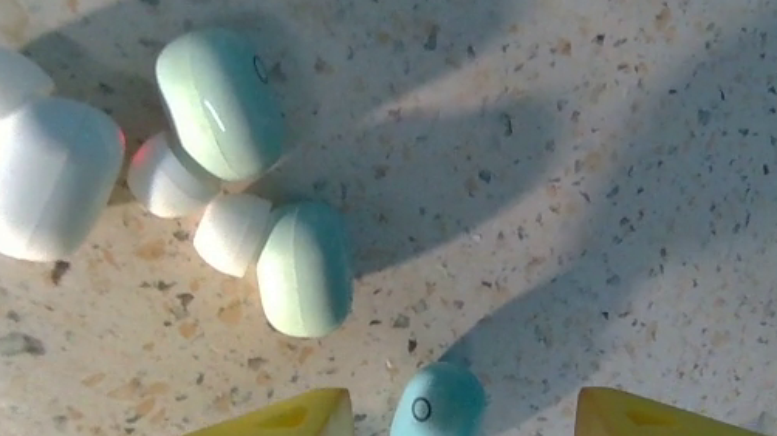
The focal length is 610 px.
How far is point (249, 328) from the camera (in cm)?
10.2
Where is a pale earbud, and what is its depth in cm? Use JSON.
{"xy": [53, 164], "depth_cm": 7.4}
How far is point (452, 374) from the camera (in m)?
0.111
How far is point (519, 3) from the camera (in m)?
0.113
